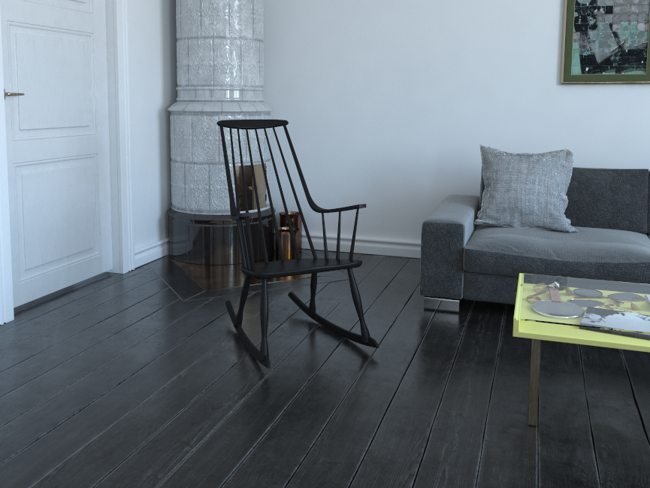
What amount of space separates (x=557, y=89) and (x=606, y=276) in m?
1.51

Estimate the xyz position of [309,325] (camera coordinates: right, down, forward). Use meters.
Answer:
(-0.08, 0.40, 3.33)

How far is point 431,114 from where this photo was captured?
4484mm

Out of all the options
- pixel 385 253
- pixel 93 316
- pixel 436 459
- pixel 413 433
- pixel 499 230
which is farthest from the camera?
pixel 385 253

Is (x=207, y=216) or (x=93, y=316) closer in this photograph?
(x=93, y=316)

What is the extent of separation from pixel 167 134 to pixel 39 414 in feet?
8.50

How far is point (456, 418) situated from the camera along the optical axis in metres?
2.42

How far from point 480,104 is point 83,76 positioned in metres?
2.53

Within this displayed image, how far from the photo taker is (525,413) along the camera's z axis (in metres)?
2.46

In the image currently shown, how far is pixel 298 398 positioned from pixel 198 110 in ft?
7.67

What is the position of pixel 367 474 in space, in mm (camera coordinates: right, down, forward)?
(128, 683, 2072)

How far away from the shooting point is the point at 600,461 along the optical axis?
2158mm

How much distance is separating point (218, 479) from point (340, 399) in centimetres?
64

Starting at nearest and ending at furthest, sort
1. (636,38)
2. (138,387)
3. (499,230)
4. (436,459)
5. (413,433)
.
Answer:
(436,459) → (413,433) → (138,387) → (499,230) → (636,38)

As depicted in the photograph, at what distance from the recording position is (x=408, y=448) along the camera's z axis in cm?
222

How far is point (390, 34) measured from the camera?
175 inches

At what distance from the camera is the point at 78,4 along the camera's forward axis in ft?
12.1

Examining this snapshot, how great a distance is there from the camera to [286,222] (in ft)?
15.6

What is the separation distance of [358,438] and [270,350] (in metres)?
0.84

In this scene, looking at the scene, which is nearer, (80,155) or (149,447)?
(149,447)

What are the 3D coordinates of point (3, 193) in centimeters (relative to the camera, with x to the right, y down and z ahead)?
(-157, -25, 320)

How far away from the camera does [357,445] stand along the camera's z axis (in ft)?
7.32

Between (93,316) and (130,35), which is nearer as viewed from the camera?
(93,316)
